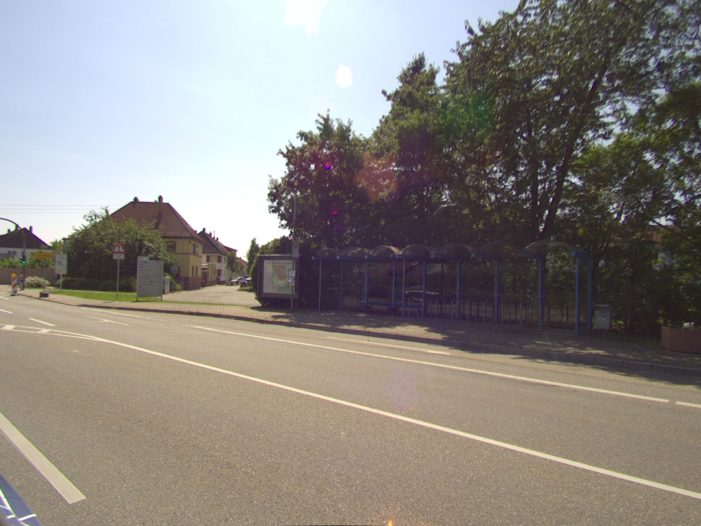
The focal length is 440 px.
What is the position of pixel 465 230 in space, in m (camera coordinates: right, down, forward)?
(4.35, -1.20, 16.73)

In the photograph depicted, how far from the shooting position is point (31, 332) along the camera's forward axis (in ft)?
36.4

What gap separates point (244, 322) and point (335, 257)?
6074mm

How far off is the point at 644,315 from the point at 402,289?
30.3 feet

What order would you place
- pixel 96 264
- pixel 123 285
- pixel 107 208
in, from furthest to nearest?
1. pixel 107 208
2. pixel 96 264
3. pixel 123 285

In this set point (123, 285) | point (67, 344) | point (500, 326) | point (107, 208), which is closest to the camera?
point (67, 344)

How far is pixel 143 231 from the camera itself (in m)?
47.0

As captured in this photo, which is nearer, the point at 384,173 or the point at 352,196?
the point at 384,173

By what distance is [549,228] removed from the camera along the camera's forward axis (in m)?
14.2

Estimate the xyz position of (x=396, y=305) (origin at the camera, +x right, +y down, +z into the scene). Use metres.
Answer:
(1.91, 1.71, 18.29)

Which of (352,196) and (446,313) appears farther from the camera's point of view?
(352,196)

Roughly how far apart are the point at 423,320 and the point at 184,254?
156 ft

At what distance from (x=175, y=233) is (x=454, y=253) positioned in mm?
48114

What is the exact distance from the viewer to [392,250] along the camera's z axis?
19.2 m

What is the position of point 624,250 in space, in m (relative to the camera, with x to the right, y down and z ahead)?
(9.25, -0.40, 15.02)

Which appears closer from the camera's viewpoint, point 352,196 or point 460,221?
point 460,221

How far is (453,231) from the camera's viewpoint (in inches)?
705

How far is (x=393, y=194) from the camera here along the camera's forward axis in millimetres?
17289

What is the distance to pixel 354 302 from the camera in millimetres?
21220

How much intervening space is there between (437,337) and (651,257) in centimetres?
785

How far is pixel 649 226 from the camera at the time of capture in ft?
46.2

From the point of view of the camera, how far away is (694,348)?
9.97 meters

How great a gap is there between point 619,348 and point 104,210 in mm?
53900
